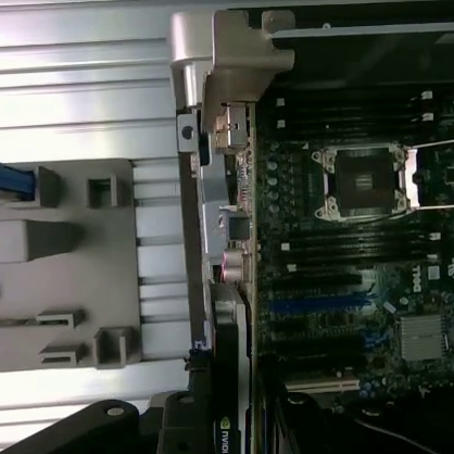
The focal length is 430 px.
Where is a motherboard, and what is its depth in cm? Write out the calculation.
Position in the image: (378, 213)
Edge pixels: (377, 100), (385, 395)
Size in pixels = sqrt((385 - 377)**2 + (395 - 100)**2) = 295 px
True size ~ 29.6 cm
Depth = focal length * true size / size in pixels = 430 * 29.6 / 295 = 43.1 cm
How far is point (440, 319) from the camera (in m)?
0.427
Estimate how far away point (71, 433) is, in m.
0.090
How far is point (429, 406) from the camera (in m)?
0.403
